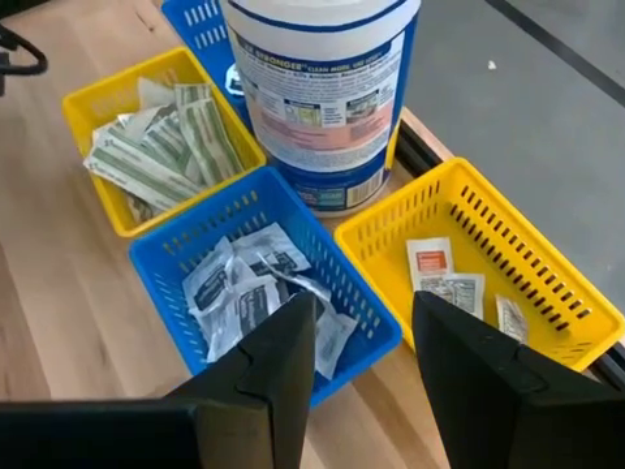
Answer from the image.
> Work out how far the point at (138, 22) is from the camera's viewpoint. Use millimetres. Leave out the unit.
472
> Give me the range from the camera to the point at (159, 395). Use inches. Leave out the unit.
11.5
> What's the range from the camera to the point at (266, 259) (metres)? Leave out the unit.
0.308
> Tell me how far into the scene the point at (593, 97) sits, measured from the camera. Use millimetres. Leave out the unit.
1497
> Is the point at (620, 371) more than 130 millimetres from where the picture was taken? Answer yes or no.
yes
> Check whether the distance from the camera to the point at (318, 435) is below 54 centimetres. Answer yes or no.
yes
